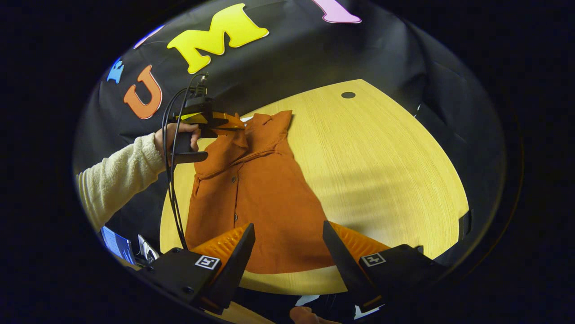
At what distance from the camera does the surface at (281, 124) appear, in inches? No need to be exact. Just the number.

17

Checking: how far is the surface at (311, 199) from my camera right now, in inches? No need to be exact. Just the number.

11

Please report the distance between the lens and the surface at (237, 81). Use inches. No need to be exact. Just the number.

18

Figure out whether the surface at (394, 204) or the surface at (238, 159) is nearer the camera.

surface at (394, 204)

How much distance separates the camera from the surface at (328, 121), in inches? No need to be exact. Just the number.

16

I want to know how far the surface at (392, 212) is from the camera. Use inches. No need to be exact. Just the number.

8

